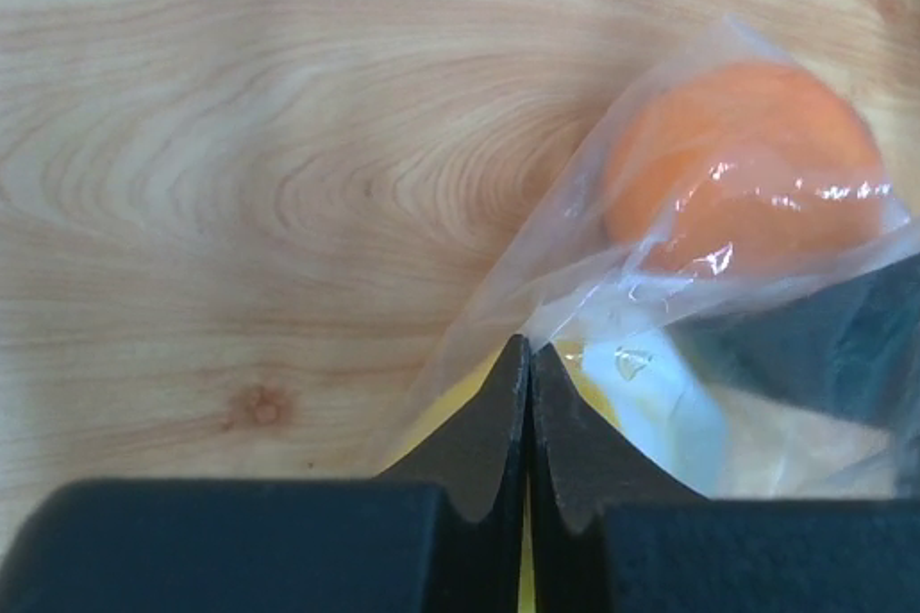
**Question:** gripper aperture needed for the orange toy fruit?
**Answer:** Approx. 8.2 cm.

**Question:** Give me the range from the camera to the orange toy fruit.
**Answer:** Approx. 19.6 cm.

